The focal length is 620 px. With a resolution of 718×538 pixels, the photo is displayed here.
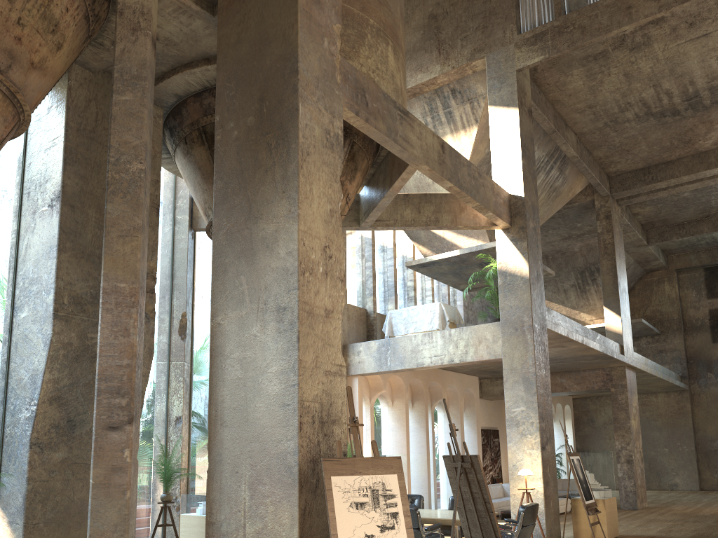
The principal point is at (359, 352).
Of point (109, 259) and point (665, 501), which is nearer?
point (109, 259)

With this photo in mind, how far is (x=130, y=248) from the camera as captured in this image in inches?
216

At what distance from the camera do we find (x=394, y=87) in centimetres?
867

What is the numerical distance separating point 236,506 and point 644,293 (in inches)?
957

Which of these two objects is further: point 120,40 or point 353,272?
point 353,272

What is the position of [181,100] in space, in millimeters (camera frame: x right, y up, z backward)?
(-2408, 3414, -8349)

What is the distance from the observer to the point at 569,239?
21395 millimetres

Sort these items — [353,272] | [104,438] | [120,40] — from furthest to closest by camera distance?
1. [353,272]
2. [120,40]
3. [104,438]

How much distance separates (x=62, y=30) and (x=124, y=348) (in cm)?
320

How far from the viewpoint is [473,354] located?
12.0 meters

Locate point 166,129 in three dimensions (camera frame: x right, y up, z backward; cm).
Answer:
(-278, 323, -891)

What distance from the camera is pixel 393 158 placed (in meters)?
9.60

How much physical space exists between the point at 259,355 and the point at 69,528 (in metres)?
3.79

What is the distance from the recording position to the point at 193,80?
26.0 feet

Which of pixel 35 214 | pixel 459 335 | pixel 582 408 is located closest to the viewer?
pixel 35 214

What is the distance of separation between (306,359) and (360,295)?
1887 inches

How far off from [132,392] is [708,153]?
1667 centimetres

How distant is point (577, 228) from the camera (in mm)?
20270

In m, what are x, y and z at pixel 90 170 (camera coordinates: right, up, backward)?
(-3.29, 2.22, -7.53)

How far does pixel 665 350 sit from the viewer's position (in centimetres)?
2474

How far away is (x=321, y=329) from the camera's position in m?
5.21

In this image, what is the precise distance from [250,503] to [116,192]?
9.93ft

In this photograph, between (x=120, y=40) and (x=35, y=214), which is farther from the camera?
(x=35, y=214)
